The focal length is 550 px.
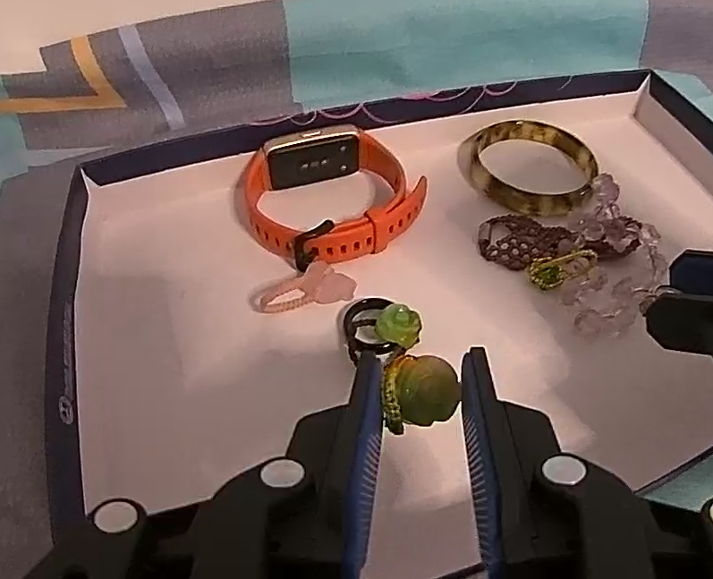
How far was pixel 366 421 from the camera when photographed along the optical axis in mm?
99

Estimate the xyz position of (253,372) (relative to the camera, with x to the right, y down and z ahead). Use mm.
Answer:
(-35, 28, 182)

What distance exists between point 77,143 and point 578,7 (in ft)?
1.075

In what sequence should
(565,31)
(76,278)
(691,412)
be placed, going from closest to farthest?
(691,412) < (76,278) < (565,31)

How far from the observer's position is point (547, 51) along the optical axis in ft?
1.042

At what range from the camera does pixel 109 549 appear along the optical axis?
67 millimetres

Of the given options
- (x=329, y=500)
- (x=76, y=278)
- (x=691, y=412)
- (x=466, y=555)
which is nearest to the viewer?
(x=329, y=500)

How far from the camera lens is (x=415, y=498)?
0.506ft

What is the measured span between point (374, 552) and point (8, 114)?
29.7 cm

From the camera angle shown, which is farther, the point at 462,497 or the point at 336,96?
the point at 336,96

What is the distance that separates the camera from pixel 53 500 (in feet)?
0.402

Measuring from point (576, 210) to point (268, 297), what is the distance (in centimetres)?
12.9

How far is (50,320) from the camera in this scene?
0.525 ft

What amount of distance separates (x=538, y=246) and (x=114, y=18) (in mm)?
256

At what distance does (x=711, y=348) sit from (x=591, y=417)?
0.051 metres

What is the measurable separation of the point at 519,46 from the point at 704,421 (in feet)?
0.831

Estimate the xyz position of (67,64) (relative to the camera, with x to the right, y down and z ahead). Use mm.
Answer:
(-164, -117, 256)

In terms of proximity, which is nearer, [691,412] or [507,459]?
[507,459]

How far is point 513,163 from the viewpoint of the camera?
0.814 ft

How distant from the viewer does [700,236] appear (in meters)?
0.217

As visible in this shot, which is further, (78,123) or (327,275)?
(78,123)

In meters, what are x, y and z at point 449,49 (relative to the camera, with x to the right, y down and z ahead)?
(0.054, -0.143, 0.304)

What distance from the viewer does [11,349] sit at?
18.6cm
